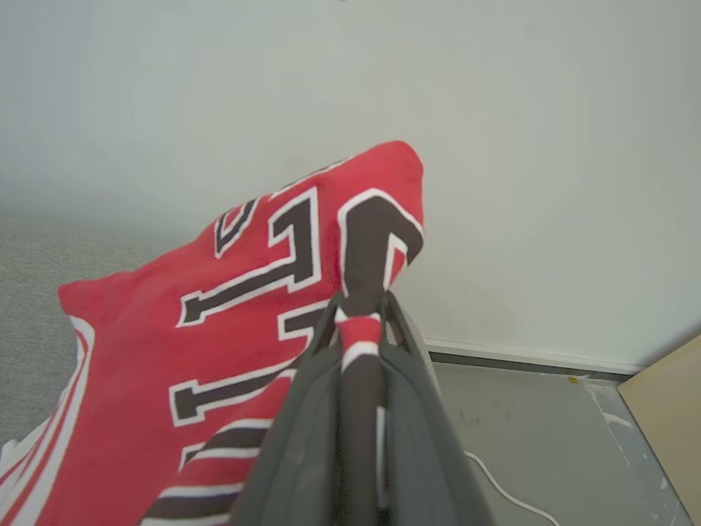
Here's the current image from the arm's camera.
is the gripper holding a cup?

no, it's holding a piece of cloth.

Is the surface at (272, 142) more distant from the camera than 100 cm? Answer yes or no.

No

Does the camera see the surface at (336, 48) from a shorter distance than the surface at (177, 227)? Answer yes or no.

Yes

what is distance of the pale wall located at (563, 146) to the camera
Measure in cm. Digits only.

42.4

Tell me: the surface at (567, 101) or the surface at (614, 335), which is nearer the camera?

surface at (567, 101)

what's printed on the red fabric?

black letters with white outlines

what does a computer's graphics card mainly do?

it renders the images and video that show up on the screen.

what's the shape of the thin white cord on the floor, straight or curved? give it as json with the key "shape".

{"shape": "curved"}

